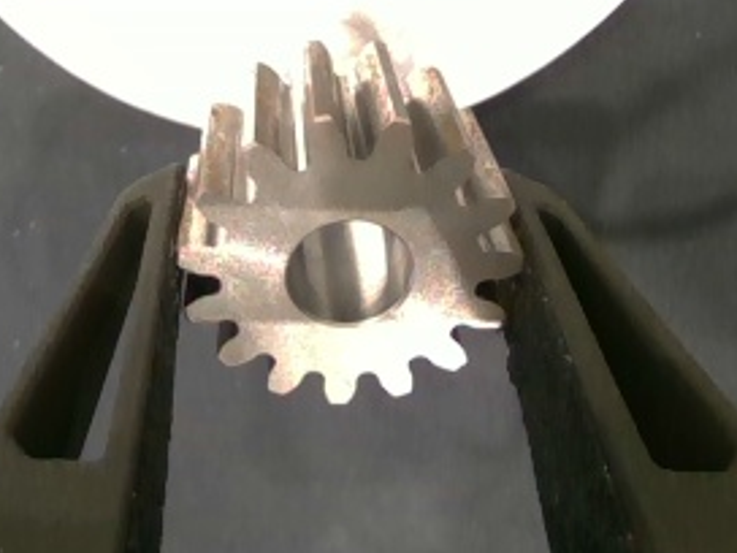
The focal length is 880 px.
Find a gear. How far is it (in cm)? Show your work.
Location: (345, 229)
Endpoints: (182, 223), (508, 223)
Apparent size = 508 - 182 = 326 px
True size: about 3.9 cm
Distance = focal length * true size / apparent size = 880 * 3.9 / 326 = 10.5 cm
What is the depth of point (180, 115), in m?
0.158
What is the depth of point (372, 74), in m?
0.120
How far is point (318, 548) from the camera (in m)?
0.218
